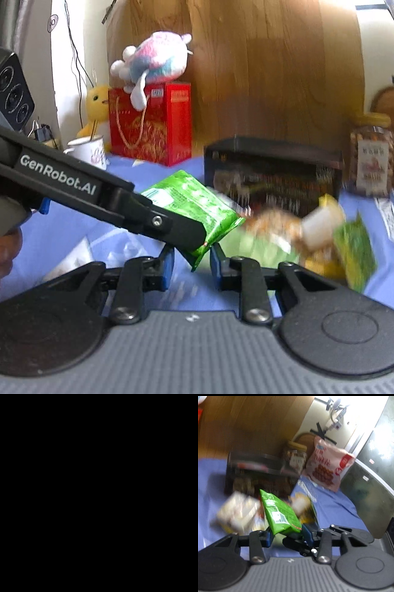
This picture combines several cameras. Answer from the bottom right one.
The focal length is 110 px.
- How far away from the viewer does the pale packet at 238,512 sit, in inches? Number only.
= 7.3
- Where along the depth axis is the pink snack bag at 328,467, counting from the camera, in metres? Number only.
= 0.527
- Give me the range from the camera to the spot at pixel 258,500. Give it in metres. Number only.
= 0.283
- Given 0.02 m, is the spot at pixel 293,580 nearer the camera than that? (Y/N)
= N.
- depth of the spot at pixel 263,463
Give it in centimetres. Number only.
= 36.5
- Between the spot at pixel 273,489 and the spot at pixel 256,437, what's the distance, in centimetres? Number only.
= 25.8
